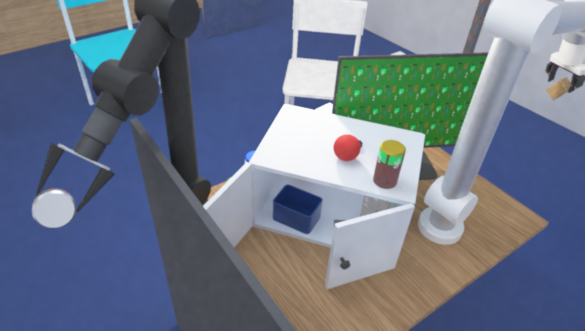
depth reading for the block at (559, 88): 1.5 m
the bin at (299, 205) depth value: 1.5 m
the surface at (347, 272) depth value: 1.2 m
estimated 3D distance, the block at (559, 88) to the bin at (299, 205): 0.9 m
depth to the surface at (498, 256): 1.4 m
less depth (the surface at (429, 227) vs the can at (389, 164)): The can at (389, 164)
